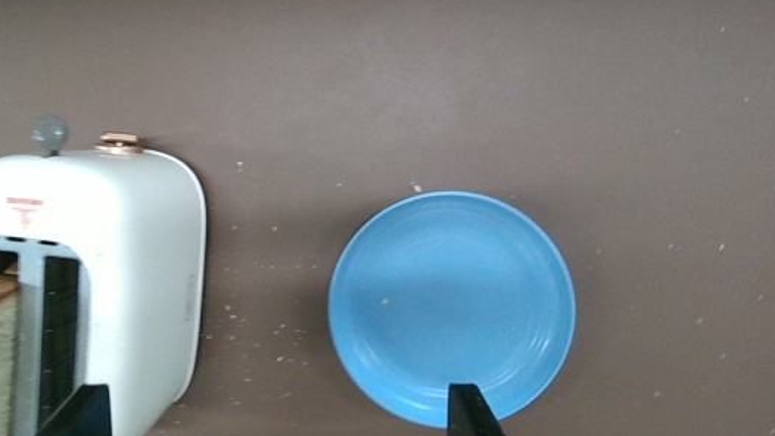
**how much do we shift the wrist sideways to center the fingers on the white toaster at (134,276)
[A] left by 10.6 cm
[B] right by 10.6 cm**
A

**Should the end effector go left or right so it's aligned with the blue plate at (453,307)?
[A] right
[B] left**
A

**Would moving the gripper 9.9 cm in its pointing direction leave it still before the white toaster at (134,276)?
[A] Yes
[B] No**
A

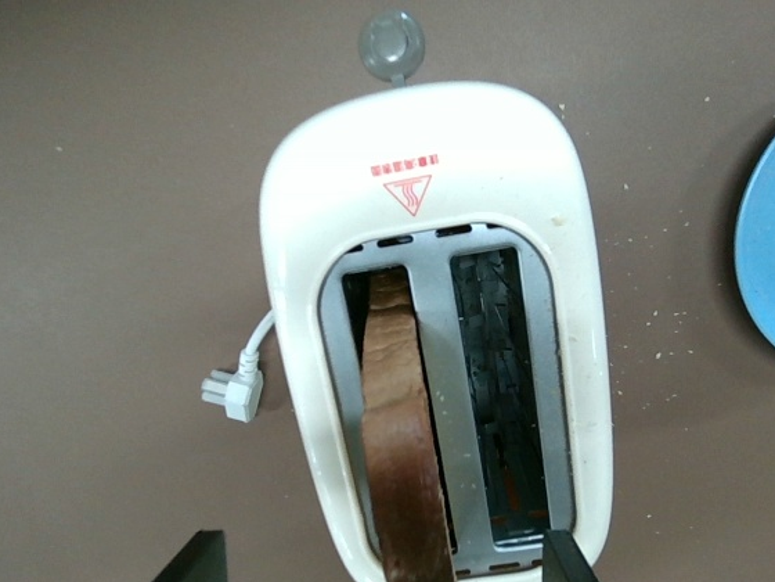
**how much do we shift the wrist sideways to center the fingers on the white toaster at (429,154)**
right by 1.4 cm

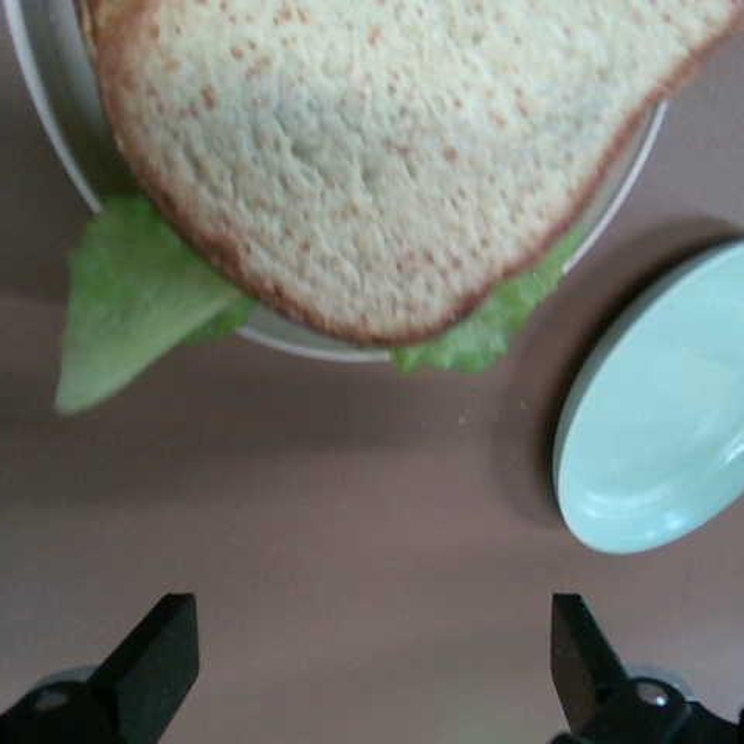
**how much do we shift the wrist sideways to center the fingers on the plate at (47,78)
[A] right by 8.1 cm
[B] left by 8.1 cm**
B

